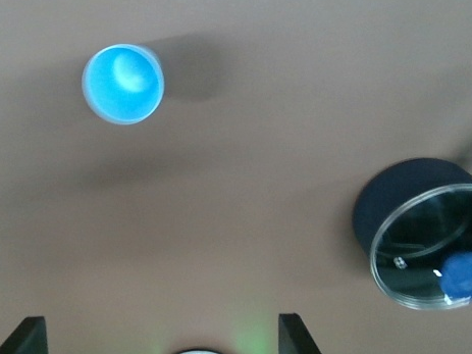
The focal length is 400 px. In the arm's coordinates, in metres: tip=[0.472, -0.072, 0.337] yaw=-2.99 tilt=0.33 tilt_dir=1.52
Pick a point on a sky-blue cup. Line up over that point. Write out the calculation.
Sky-blue cup: pixel (122, 83)
Where the gripper would land: (196, 104)
Offset right in the picture ≈ -0.084 m
Offset up in the picture ≈ 0.028 m
Picture right, in the arm's axes = (cos(yaw), sin(yaw)) = (cos(-2.99), sin(-2.99)) = (-0.989, -0.151)
Picture up, in the arm's axes = (-sin(yaw), cos(yaw)) = (0.151, -0.989)
Move = offset right * picture right + offset up * picture up = -0.084 * (-0.989, -0.151) + 0.028 * (0.151, -0.989) = (0.087, -0.015) m
New position = tip + move = (0.472, -0.072) + (0.087, -0.015) = (0.559, -0.087) m
Distance to move = sqrt(0.087^2 + (-0.015)^2) = 0.088 m
Lined up already (within 0.02 m)? 0.088 >= 0.02, so no
